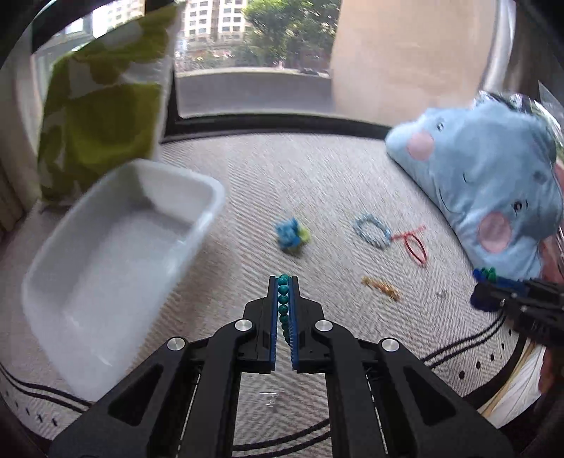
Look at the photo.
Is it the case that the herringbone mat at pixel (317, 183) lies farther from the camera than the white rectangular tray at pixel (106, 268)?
yep
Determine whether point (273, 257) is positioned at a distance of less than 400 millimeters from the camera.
yep
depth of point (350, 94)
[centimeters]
51.1
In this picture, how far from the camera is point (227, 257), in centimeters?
26.7
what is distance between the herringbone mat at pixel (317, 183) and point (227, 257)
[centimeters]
21.1
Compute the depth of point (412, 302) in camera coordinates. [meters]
0.247
